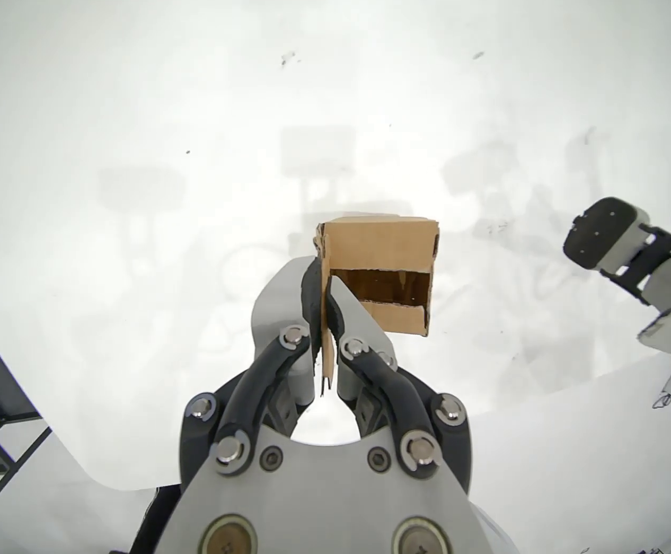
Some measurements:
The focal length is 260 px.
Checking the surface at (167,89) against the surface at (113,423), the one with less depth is the surface at (167,89).
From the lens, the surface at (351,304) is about eleven centimetres away.
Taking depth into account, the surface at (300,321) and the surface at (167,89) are twenty-three centimetres apart.
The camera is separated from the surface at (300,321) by ten centimetres.
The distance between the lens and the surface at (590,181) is twenty-eight centimetres.
